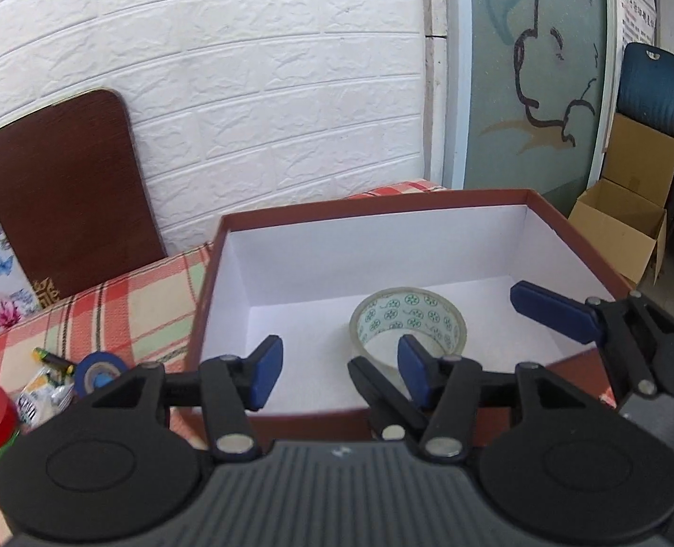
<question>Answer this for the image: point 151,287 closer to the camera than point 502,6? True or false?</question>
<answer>true</answer>
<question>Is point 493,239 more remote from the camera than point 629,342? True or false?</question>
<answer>true</answer>
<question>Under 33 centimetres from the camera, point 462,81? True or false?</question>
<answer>false</answer>
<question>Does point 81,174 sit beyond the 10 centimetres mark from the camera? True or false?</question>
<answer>true</answer>
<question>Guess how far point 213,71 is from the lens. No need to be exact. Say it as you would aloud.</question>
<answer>thirty-eight centimetres</answer>
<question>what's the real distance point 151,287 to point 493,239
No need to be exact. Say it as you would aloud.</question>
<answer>thirty-eight centimetres</answer>
